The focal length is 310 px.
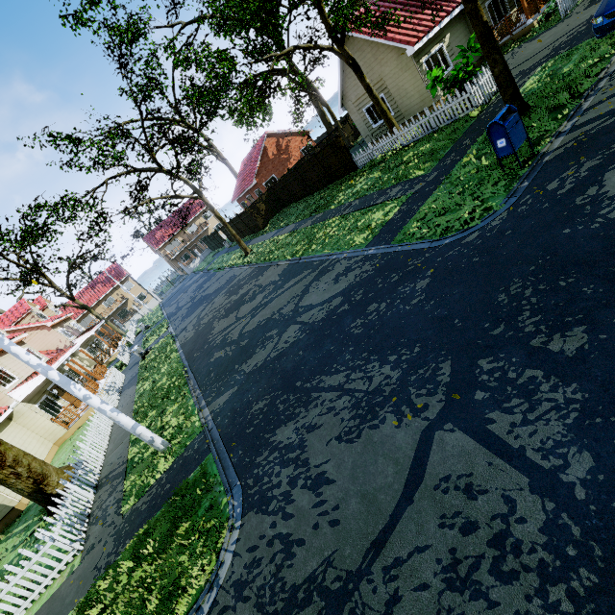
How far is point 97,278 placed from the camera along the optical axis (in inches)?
2280

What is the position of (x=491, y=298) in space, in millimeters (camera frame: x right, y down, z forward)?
(3009, -149, 5027)

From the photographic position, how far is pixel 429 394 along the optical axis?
14.7 feet

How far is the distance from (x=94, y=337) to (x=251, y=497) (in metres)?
39.5

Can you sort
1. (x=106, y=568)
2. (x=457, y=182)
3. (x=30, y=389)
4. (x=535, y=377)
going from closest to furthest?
(x=535, y=377) < (x=106, y=568) < (x=457, y=182) < (x=30, y=389)

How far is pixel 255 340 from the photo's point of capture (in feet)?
34.4

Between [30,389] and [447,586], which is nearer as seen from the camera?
[447,586]

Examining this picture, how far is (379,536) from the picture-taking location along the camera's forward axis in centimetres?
354

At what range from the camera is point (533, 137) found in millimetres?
7840

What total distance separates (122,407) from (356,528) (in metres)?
15.0

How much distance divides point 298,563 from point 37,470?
1172 cm

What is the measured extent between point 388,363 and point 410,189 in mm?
8018

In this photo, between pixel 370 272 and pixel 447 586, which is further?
pixel 370 272

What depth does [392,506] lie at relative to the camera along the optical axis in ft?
12.1

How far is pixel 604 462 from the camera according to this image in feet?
9.09

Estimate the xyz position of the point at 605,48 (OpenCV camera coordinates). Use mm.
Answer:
(8771, -7613, 9039)

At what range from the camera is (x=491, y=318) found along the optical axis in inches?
186

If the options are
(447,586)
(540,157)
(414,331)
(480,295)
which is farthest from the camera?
(540,157)

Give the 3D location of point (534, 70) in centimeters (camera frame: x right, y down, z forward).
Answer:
(858, -894, 1161)

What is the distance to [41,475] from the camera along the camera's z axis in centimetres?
1073

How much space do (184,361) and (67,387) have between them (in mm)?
6995

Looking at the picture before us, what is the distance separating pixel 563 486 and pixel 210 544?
16.7ft
